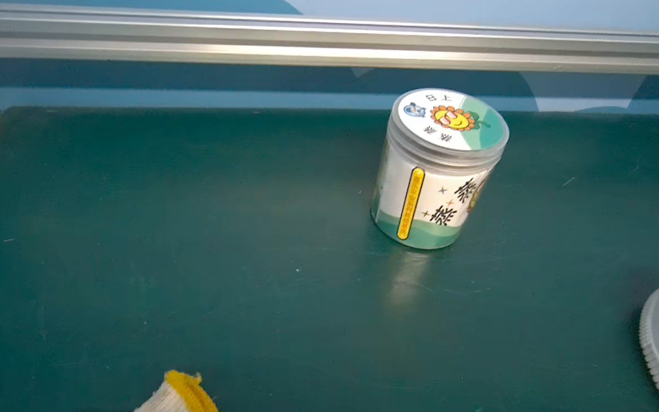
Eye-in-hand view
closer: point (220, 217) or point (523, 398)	point (523, 398)
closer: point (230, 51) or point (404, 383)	point (404, 383)
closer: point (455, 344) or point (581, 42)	point (455, 344)
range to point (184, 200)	32.4 centimetres
